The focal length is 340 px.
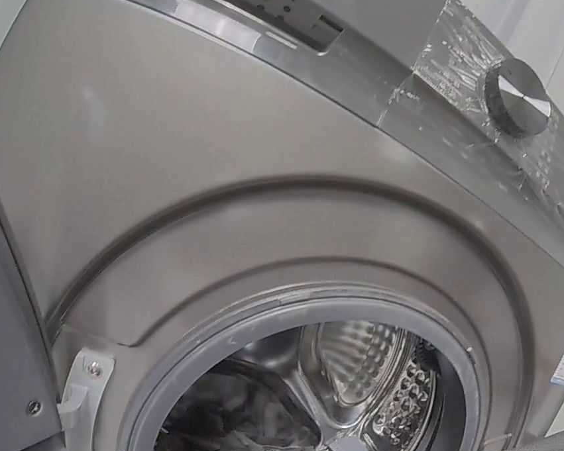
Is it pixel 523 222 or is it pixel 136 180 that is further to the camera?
pixel 523 222

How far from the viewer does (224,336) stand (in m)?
0.206

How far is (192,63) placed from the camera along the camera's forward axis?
0.187 meters

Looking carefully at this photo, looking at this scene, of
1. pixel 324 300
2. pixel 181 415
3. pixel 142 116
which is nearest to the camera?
pixel 142 116

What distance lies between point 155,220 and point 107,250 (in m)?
0.031

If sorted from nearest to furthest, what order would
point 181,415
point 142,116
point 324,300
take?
point 142,116 → point 324,300 → point 181,415

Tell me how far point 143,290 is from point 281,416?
49.7 centimetres

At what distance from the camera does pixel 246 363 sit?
503mm

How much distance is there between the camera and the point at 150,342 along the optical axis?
0.678 ft

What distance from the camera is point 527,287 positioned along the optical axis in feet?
0.795

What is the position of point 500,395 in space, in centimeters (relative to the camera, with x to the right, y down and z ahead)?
(21.0, 16.6, 26.5)

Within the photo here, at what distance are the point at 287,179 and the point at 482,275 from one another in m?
0.172

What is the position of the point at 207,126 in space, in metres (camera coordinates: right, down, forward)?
(-0.040, -0.051, 0.192)

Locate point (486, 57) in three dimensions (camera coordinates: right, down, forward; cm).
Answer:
(13.0, -12.9, 21.3)

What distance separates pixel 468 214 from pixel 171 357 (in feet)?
0.708

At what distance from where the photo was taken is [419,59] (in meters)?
0.196

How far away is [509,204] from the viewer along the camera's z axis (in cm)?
22.6

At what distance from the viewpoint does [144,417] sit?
0.204 meters

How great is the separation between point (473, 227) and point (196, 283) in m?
0.189

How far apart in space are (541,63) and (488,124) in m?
0.960

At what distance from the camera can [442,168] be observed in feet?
0.701
